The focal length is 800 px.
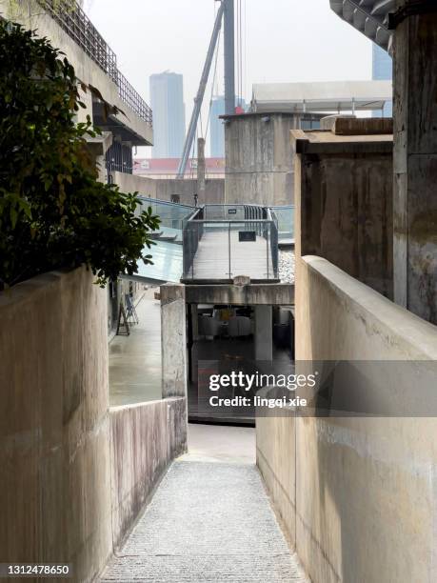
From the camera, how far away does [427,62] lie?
6.18 meters

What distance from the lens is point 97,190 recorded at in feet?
19.7

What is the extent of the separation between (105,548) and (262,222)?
41.1ft

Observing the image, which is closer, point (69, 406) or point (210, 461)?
point (69, 406)

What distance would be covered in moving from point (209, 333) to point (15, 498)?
80.0 ft

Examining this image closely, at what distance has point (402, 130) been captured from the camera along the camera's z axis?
6422 mm

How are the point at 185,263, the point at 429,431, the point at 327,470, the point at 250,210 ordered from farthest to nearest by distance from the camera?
1. the point at 250,210
2. the point at 185,263
3. the point at 327,470
4. the point at 429,431

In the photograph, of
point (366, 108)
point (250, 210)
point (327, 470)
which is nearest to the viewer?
point (327, 470)

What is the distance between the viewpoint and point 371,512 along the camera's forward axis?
12.9ft

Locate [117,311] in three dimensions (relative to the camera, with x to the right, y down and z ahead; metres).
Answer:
(-3.79, 0.73, 30.08)

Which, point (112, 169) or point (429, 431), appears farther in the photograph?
point (112, 169)

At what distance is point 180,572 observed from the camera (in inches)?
283

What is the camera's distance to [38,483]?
465 cm

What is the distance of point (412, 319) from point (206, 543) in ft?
18.0

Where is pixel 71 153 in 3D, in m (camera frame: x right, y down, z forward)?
(-0.94, -0.88, 5.14)

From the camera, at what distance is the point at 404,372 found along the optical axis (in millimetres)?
3295

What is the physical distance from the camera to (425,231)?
6.46m

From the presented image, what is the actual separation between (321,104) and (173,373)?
97.3 feet

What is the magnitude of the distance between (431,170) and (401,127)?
0.46 meters

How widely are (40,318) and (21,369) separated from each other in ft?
2.14

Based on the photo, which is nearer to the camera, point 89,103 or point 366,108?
point 89,103

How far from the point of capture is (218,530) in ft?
30.8

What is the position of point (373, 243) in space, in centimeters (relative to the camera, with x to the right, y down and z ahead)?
(169, -52, 873)
